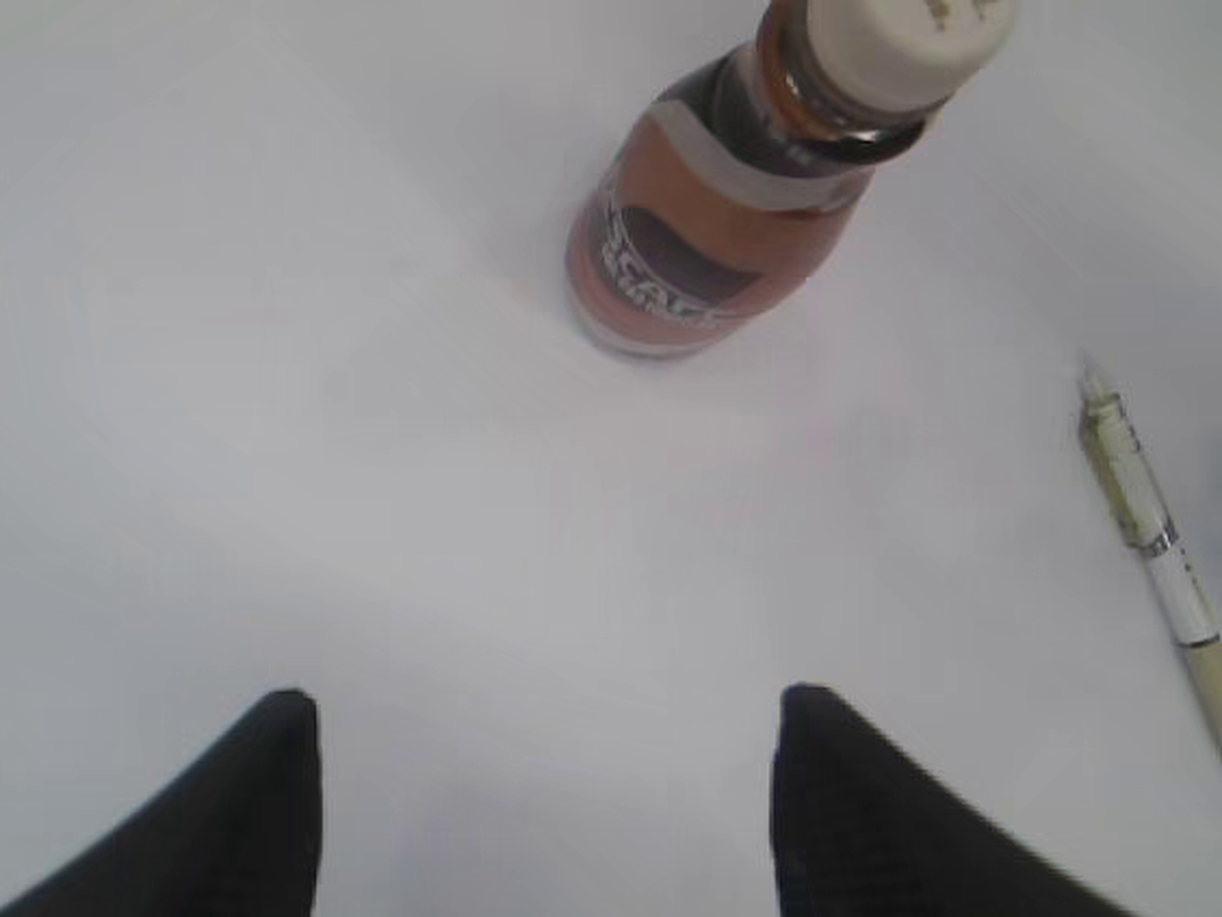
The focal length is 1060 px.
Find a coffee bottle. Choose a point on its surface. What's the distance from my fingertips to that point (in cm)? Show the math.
Where the fingertips would meet: at (549, 766), depth ≈ 12.0 cm
Coffee bottle: at (746, 207), depth ≈ 22.2 cm
Ahead = object depth - fingertip depth = 22.2 - 12.0 = 10.2 cm
Right of the fingertips ≈ 4.3 cm
Down from the fingertips ≈ -9.0 cm
Distance = √(ahead² + right² + down²) = √(10.2² + 4.3² + (-9.0)²) = 14.3 cm
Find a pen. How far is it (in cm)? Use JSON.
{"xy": [1158, 553], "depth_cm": 34.6}
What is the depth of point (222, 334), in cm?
29.9
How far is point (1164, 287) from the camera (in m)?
0.36
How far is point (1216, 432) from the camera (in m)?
0.36
